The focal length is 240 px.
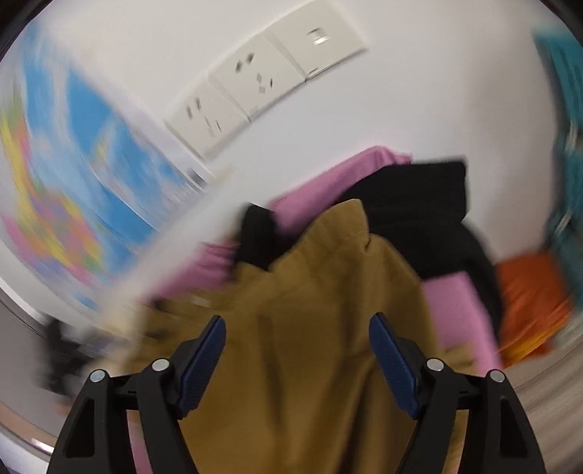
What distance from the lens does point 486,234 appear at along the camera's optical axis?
1.226 feet

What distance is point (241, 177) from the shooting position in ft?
1.08

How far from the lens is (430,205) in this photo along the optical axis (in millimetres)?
230

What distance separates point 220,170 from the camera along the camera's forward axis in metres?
0.32

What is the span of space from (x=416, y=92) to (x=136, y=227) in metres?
0.51

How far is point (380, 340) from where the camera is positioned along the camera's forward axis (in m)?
0.09

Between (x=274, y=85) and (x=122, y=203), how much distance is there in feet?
1.07

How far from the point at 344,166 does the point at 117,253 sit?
0.50 metres

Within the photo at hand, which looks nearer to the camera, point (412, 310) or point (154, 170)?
point (412, 310)

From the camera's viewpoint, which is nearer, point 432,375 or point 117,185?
point 432,375

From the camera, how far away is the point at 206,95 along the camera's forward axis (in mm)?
246

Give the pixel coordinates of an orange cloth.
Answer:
(529, 298)

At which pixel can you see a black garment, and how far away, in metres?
(422, 207), 0.227 metres

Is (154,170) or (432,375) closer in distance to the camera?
(432,375)

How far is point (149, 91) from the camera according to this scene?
0.764 ft

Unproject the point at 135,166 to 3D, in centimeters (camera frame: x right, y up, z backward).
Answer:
(-24.7, 11.7, -30.6)

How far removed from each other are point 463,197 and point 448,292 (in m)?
0.19

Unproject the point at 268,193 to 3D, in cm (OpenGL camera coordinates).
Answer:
(-3.4, 6.4, -34.6)

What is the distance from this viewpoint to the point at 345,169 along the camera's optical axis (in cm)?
30.7
